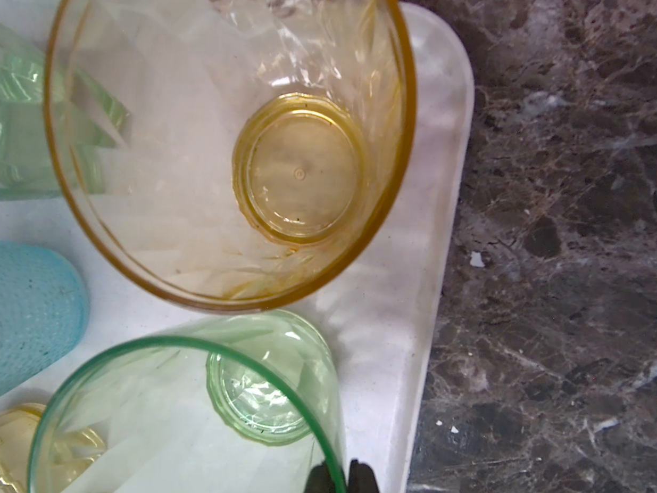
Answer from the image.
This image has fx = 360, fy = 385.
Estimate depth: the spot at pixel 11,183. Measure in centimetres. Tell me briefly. Depth: 14.5 centimetres.
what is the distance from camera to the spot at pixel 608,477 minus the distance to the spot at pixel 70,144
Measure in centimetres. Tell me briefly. 7.6 centimetres.
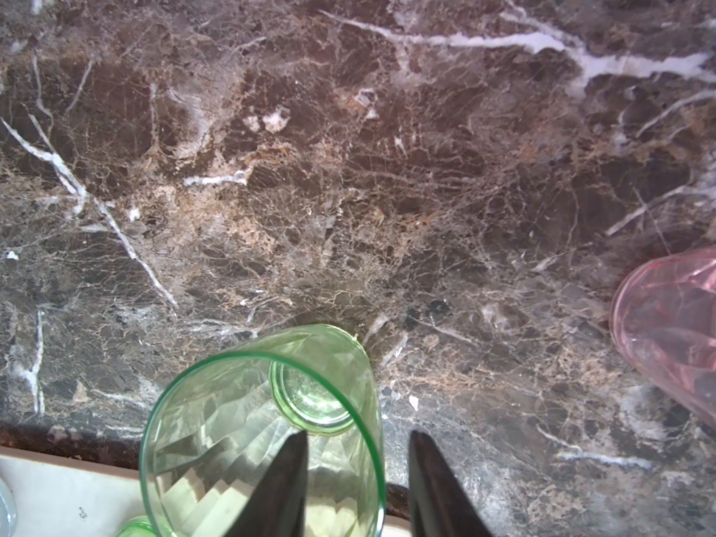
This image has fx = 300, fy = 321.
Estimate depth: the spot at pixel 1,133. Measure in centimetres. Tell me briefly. Depth: 20.2 centimetres.
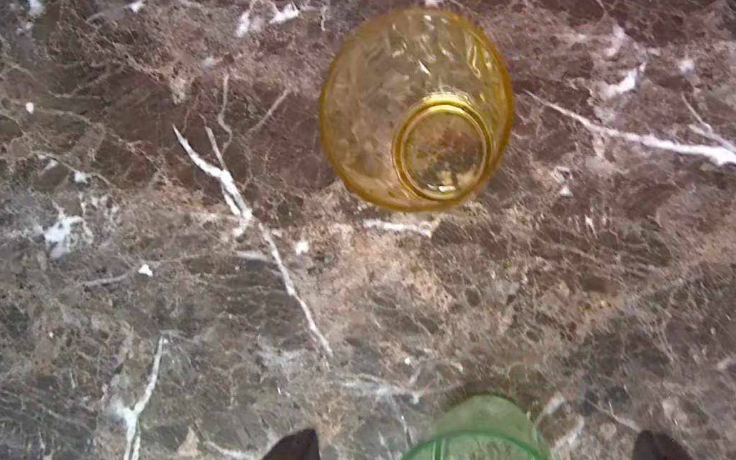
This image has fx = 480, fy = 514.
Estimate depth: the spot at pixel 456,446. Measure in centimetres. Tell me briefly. Depth: 19.3 centimetres.
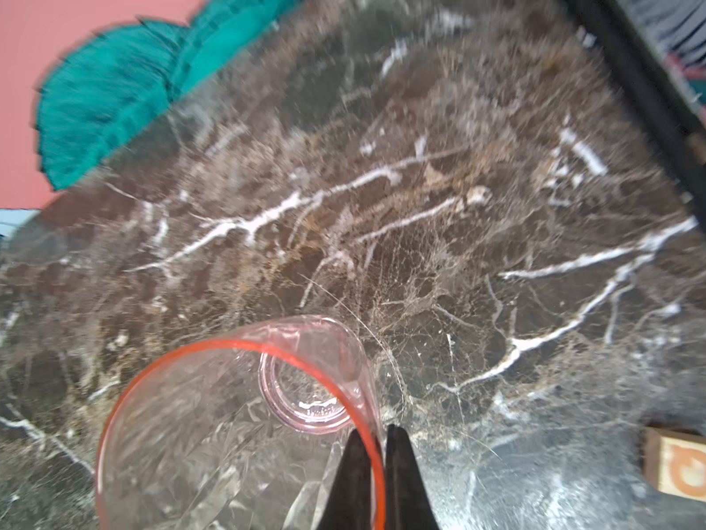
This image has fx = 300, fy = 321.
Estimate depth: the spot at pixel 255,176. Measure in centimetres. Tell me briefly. Depth: 26.8 centimetres.
